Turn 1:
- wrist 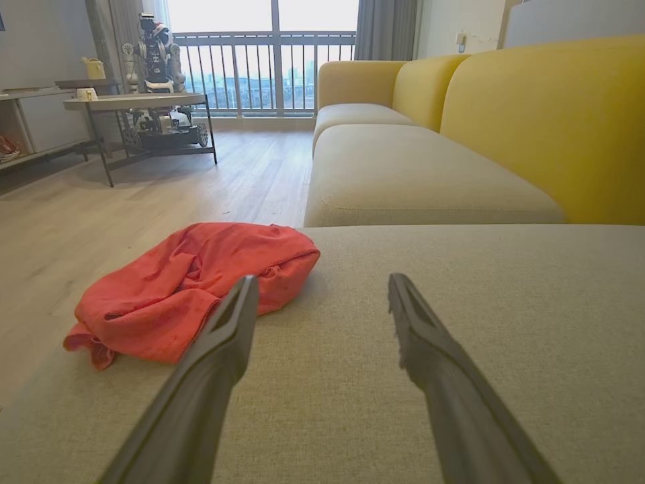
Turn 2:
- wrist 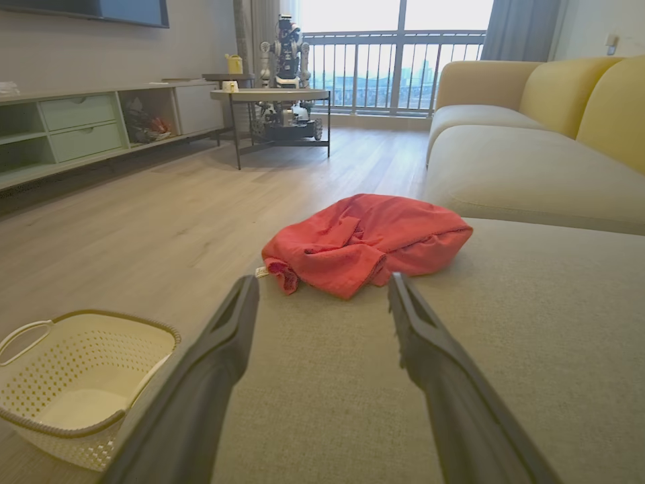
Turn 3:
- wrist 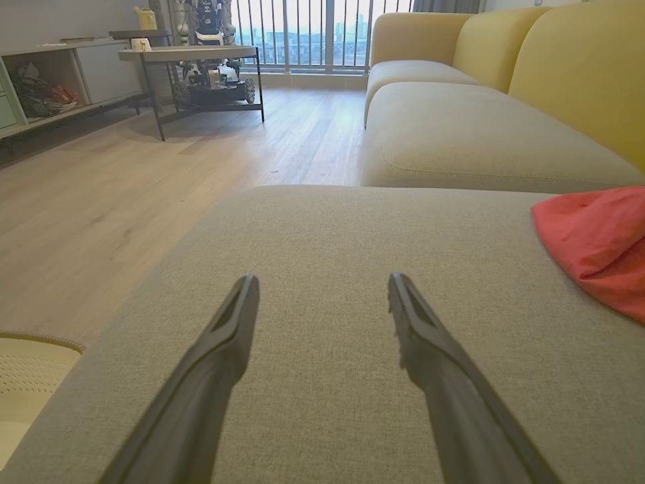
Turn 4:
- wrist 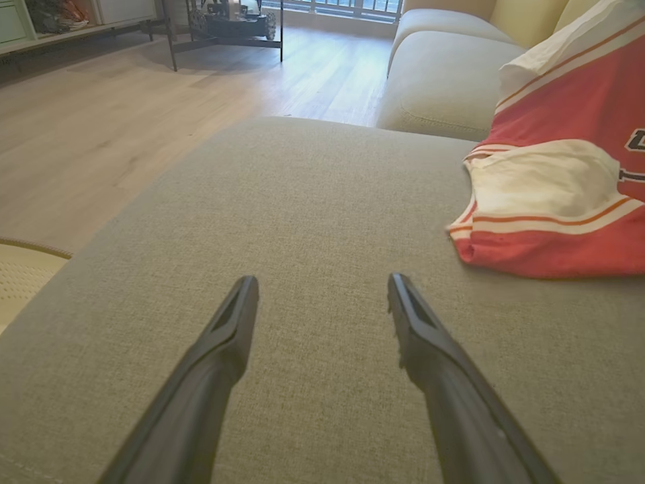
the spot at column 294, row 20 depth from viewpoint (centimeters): 347
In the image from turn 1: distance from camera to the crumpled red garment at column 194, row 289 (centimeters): 29
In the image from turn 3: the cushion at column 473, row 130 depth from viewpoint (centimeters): 76
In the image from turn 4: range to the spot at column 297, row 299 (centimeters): 22
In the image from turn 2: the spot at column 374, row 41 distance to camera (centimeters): 362
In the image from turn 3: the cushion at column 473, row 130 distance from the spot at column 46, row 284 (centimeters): 117
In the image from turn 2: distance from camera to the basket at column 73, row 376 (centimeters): 66
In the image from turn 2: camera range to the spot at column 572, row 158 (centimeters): 94
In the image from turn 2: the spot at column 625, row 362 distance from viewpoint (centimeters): 24
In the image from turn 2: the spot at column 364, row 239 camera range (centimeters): 38
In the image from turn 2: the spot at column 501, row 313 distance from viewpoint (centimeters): 30
